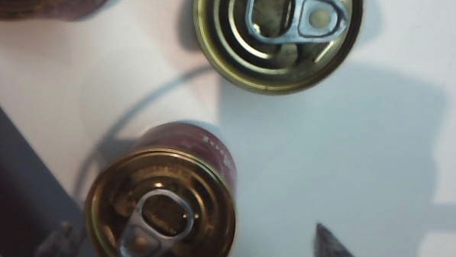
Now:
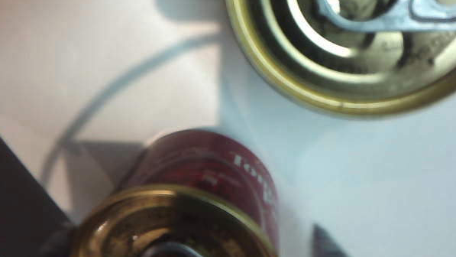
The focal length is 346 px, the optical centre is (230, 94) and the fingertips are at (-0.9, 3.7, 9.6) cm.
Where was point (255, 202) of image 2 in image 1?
[217, 161]
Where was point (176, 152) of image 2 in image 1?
[164, 132]
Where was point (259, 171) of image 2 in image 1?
[221, 148]
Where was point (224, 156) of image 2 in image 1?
[196, 135]
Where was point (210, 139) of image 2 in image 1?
[188, 126]
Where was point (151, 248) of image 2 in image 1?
[146, 195]
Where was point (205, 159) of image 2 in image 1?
[183, 135]
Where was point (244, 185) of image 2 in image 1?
[210, 151]
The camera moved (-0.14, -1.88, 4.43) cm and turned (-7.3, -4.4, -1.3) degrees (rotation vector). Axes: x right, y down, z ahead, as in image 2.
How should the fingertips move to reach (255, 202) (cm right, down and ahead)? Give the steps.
In image 1: (217, 161)
Lens distortion: small
With the camera's turn undone = (217, 161) rotated by (7.3, 4.4, 1.3) degrees = (243, 116)
Disparity in y = 116 − 202 = -86 px
Pixels from centre = 116 − 94 = 22 px
Depth = (focal length × move down − pixels from centre × move ahead) / disparity = (346 × (-1.88) − 22 × 4.43) / (-86) = (-650.48 − 97.46) / (-86) = -747.94 / (-86) = 8.7 cm
Right of the camera = (x − centre x) × depth / focal length = (255 − 230) × 8.7 / 346 = 0.6 cm
Down from the camera = (y − centre y) × depth / focal length = (202 − 94) × 8.7 / 346 = 2.7 cm
From the fingertips = (right, down, depth) − fingertips = (0.6, 2.7, 8.7) − (-0.9, 3.7, 9.6) = (1.5, -1.0, -0.9) cm
Between the fingers? maybe
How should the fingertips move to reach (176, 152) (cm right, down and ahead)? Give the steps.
In image 1: (164, 132)
Lens distortion: small
With the camera's turn undone = (164, 132) rotated by (7.3, 4.4, 1.3) degrees = (191, 86)
Disparity in y = 86 − 152 = -66 px
Pixels from centre = 86 − 94 = -8 px
Depth = (focal length × move down − pixels from centre × move ahead) / disparity = (346 × (-1.88) − (-8) × 4.43) / (-66) = (-650.48 − (-35.44)) / (-66) = -615.04 / (-66) = 9.3 cm
Right of the camera = (x − centre x) × depth / focal length = (176 − 230) × 9.3 / 346 = -1.5 cm
Down from the camera = (y − centre y) × depth / focal length = (152 − 94) × 9.3 / 346 = 1.6 cm
From the fingertips = (right, down, depth) − fingertips = (-1.5, 1.6, 9.3) − (-0.9, 3.7, 9.6) = (-0.6, -2.1, -0.3) cm
Between the fingers? no
